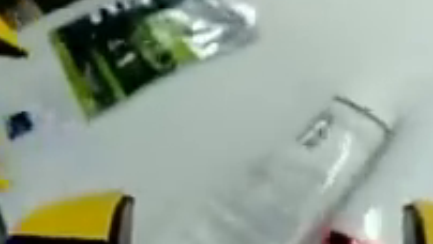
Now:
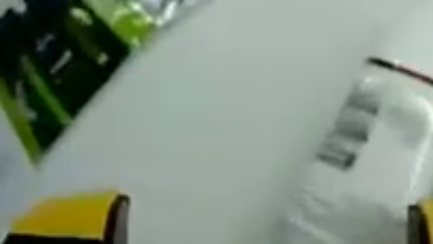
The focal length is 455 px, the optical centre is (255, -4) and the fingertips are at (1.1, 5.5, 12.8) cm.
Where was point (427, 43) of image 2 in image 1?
[372, 95]
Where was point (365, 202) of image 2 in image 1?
[315, 170]
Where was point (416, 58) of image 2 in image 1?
[364, 103]
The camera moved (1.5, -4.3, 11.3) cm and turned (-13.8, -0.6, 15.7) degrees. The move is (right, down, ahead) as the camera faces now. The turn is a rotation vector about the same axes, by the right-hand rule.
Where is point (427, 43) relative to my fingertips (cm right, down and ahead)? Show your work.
Same point in image 1: (372, 95)
Lens distortion: noticeable, but triangulation still works here
Corrected for the turn = (372, 95) rotated by (13.8, 0.6, -15.7) degrees = (383, -50)
Shift in y = -50 − 43 = -93 px
Pixels from centre = -50 − (-4) = -46 px
Depth = (focal length × move down − pixels from centre × move ahead) / shift = (455 × (-4.3) − (-46) × 11.3) / (-93) = (-1956.5 − (-519.8)) / (-93) = -1436.7 / (-93) = 15.4 cm
Right of the camera ≈ 6.2 cm
Down from the camera ≈ 1.7 cm
Offset = (right, down, depth) − fingertips = (6.2, 1.7, 15.4) − (1.1, 5.5, 12.8) = (5.1, -3.8, 2.6) cm
Is that point where the fingertips would close? no
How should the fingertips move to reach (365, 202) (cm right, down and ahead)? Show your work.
Same point in image 1: (315, 170)
Lens distortion: noticeable, but triangulation still works here
Corrected for the turn = (315, 170) rotated by (13.8, 0.6, -15.7) degrees = (344, 33)
Shift in y = 33 − 202 = -169 px
Pixels from centre = 33 − (-4) = 37 px
Depth = (focal length × move down − pixels from centre × move ahead) / shift = (455 × (-4.3) − 37 × 11.3) / (-169) = (-1956.5 − 418.1) / (-169) = -2374.6 / (-169) = 14.1 cm
Right of the camera ≈ 3.7 cm
Down from the camera ≈ 7.0 cm
Offset = (right, down, depth) − fingertips = (3.7, 7.0, 14.1) − (1.1, 5.5, 12.8) = (2.6, 1.5, 1.3) cm
Is that point where the fingertips would close? maybe
